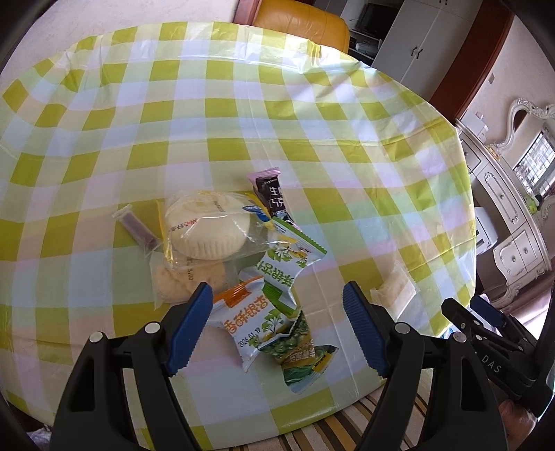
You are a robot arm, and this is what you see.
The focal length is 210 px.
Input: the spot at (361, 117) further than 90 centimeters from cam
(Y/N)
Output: N
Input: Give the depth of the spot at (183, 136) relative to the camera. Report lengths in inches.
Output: 10.6 inches
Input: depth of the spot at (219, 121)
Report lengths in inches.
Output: 12.0 inches
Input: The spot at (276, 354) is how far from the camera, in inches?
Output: 5.3 inches
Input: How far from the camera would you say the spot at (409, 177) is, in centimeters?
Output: 35.6 centimeters
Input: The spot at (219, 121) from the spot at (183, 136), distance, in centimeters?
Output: 6.8 centimeters
